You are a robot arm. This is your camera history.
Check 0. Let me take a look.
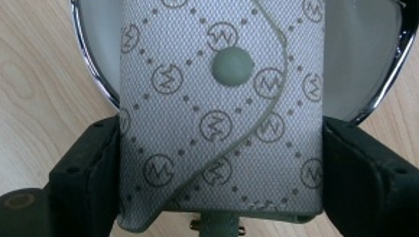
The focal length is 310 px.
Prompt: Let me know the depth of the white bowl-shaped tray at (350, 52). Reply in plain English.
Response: The z-distance from the camera to the white bowl-shaped tray at (350, 52) is 125 mm.

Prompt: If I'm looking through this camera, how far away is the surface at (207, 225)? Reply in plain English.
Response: The camera sees the surface at (207, 225) at a depth of 91 mm.

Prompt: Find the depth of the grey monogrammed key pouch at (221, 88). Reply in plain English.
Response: The z-distance from the camera to the grey monogrammed key pouch at (221, 88) is 85 mm.

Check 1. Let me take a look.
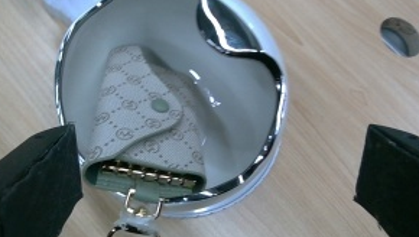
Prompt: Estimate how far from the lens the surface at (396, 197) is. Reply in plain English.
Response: The depth of the surface at (396, 197) is 80 mm.

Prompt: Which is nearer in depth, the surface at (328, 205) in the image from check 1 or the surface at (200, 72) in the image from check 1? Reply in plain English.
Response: Depth-wise, of the surface at (328, 205) in the image from check 1 and the surface at (200, 72) in the image from check 1, the nearer is the surface at (200, 72) in the image from check 1.

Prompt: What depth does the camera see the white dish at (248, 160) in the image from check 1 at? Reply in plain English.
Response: The depth at the white dish at (248, 160) in the image from check 1 is 168 mm.

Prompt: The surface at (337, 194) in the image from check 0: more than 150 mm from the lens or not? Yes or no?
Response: no

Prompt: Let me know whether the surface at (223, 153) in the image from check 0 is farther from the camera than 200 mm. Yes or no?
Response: no

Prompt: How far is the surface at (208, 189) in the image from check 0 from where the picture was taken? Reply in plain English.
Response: The surface at (208, 189) in the image from check 0 lies at roughly 86 mm from the camera.

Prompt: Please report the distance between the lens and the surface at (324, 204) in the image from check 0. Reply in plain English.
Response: The depth of the surface at (324, 204) in the image from check 0 is 91 mm.

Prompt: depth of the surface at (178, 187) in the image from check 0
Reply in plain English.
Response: The distance from the camera to the surface at (178, 187) in the image from check 0 is 85 mm.

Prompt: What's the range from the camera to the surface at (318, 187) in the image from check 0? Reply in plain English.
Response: The distance between the lens and the surface at (318, 187) in the image from check 0 is 88 mm.

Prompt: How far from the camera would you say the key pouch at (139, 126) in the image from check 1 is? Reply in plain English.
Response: From the lens, the key pouch at (139, 126) in the image from check 1 is about 160 mm away.

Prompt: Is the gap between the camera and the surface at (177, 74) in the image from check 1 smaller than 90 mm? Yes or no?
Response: no

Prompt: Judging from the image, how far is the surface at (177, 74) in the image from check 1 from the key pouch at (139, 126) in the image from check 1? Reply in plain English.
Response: From the surface at (177, 74) in the image from check 1 to the key pouch at (139, 126) in the image from check 1 it is 78 mm.

